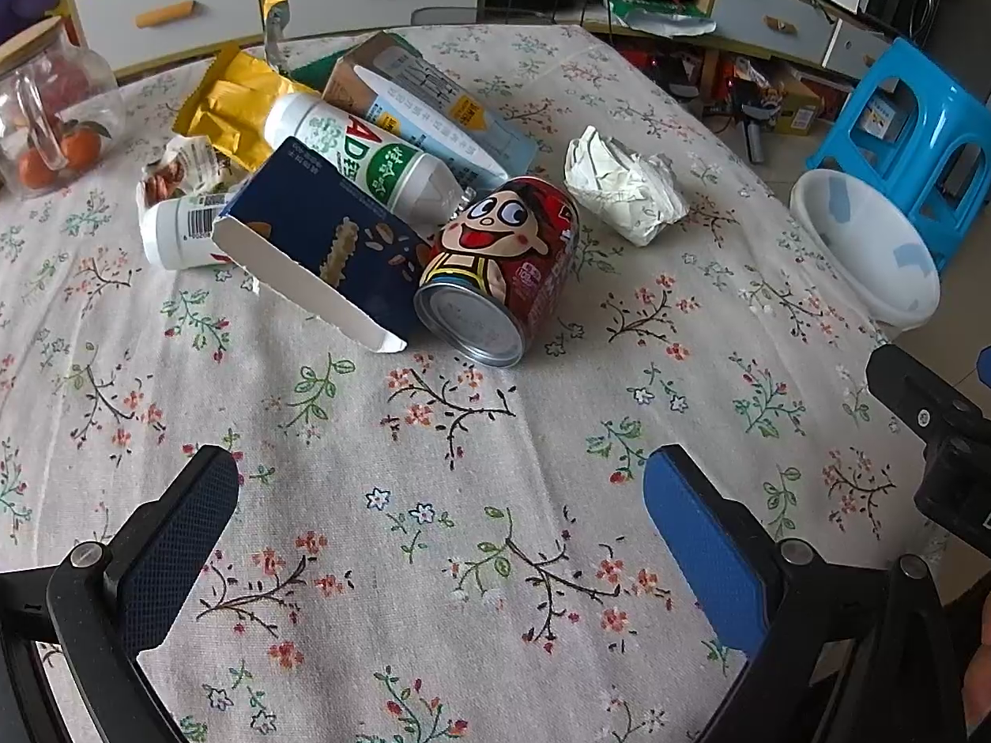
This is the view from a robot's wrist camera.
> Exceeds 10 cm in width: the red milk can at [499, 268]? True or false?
False
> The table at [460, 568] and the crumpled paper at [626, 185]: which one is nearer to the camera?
The table
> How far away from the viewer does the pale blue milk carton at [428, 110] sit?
About 24.0 cm
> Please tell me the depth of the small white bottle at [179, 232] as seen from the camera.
About 21.4 cm
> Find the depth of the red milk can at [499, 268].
About 18.9 cm
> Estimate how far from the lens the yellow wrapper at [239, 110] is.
About 26.7 cm
